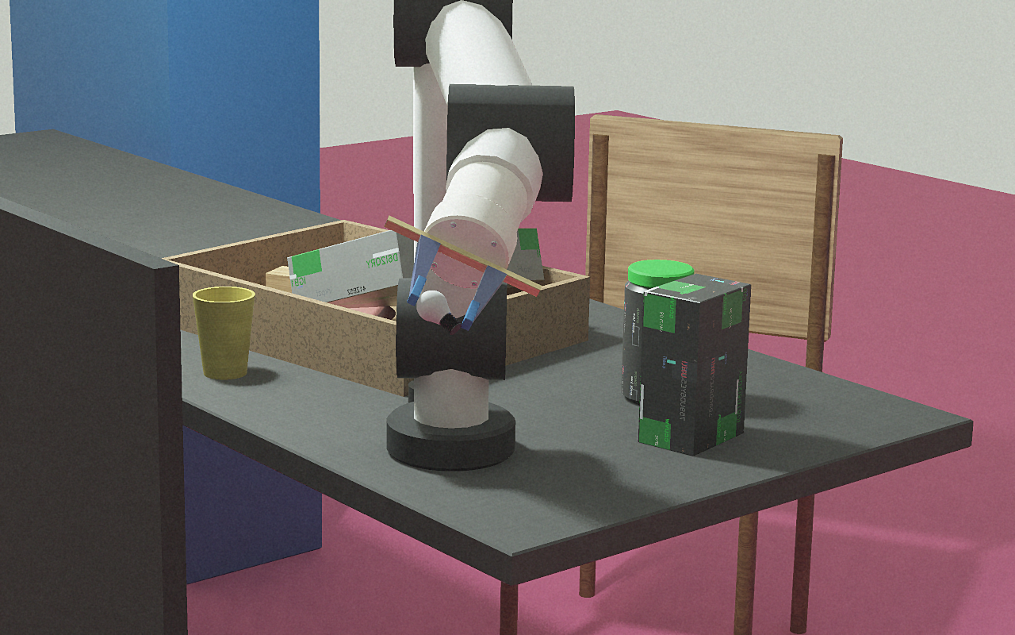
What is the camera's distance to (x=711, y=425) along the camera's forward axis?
2010mm

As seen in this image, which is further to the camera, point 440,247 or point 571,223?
point 571,223

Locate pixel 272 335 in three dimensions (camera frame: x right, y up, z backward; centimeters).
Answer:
(-25.7, -2.0, -227.8)

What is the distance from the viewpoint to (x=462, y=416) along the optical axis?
6.400ft

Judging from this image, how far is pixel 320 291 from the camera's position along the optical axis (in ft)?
7.477

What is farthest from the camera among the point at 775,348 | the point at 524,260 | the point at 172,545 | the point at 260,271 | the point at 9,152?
the point at 775,348

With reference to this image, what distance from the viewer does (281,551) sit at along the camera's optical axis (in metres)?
3.790

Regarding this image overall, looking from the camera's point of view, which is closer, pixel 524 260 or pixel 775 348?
pixel 524 260

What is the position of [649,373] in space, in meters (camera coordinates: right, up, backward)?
(0.137, -0.054, -2.004)

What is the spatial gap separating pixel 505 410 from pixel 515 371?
25.0cm

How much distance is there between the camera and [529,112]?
1.659 metres

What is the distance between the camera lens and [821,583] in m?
3.736

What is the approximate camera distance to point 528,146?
1650 mm

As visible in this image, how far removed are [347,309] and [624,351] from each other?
0.973 feet

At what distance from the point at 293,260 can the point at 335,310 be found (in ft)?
0.421

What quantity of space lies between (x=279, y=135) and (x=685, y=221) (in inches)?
28.41

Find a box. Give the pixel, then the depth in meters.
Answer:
(694, 363), 1.970 meters

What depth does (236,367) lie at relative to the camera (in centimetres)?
220.3
